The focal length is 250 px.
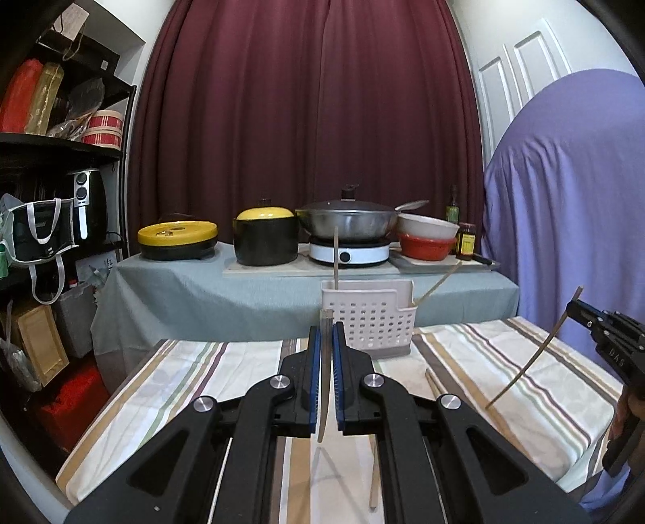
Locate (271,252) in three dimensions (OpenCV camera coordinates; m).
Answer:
(-0.162, -0.055, 0.725)

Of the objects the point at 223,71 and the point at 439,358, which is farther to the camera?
the point at 223,71

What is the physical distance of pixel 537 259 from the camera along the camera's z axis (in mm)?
635

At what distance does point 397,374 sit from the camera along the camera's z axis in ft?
1.360

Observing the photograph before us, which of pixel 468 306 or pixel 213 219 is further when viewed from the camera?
pixel 213 219

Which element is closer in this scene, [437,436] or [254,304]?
[437,436]

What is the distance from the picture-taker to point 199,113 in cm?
89.6

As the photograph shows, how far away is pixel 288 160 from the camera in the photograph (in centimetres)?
103.2

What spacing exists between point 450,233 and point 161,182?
1.259 meters

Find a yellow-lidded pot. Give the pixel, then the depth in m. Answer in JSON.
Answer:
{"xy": [264, 236], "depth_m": 0.701}

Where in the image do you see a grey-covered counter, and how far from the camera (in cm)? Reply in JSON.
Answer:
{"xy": [242, 298], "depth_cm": 60.3}

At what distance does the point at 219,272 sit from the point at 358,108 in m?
0.906

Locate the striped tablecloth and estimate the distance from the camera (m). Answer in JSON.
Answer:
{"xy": [181, 387], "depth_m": 0.348}

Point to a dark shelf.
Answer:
(54, 143)

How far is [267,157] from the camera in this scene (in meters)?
1.014

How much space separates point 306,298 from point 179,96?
3.865 feet

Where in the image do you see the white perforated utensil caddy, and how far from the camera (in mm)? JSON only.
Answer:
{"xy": [369, 321], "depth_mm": 449}

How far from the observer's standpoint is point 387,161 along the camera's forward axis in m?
1.044

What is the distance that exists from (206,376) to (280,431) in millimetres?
411

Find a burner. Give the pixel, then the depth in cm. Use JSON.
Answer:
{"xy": [366, 254], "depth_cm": 67.7}

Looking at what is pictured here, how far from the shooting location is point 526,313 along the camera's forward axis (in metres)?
0.649

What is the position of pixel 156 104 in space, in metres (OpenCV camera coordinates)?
(-0.839, -0.828, 0.796)

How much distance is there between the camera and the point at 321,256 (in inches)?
27.91
